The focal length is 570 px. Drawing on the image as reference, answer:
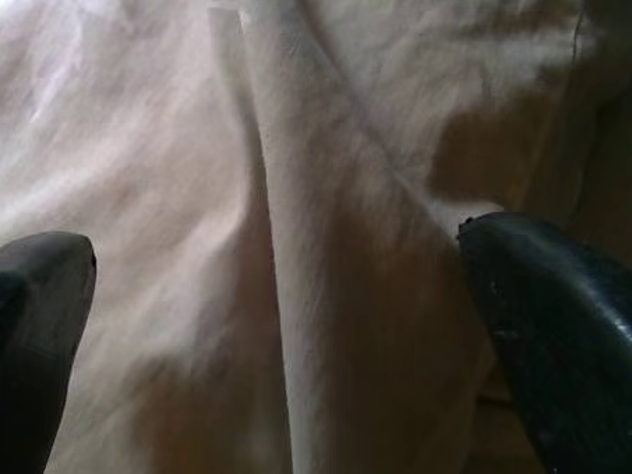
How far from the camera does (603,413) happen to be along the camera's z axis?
6.7 cm

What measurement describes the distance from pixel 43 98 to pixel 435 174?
0.100 meters

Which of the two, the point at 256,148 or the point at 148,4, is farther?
the point at 148,4

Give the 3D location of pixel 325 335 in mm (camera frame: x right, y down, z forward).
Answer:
(1, 17, 97)

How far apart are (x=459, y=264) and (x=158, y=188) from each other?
0.065 m

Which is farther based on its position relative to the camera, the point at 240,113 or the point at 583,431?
the point at 240,113

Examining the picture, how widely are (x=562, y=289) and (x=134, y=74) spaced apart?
10.9 centimetres

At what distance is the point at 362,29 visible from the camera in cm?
13.4

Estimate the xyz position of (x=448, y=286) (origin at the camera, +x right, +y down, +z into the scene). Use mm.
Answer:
(25, 9, 107)

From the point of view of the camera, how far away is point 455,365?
107 millimetres

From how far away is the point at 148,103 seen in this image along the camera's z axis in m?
0.130

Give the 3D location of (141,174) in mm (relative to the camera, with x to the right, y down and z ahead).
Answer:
(-39, -14, 122)

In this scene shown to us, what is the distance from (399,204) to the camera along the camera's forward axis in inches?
4.30

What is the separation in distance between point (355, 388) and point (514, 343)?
2.7 centimetres

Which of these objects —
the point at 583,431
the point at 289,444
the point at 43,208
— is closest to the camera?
the point at 583,431

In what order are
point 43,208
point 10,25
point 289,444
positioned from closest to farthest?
point 289,444 < point 43,208 < point 10,25

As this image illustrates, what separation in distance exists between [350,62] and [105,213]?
66 mm

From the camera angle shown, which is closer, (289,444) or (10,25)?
(289,444)

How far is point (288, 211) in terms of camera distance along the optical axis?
0.105 meters

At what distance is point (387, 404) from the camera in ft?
0.329

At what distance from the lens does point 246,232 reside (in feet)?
0.358

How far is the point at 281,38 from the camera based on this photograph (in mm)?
124
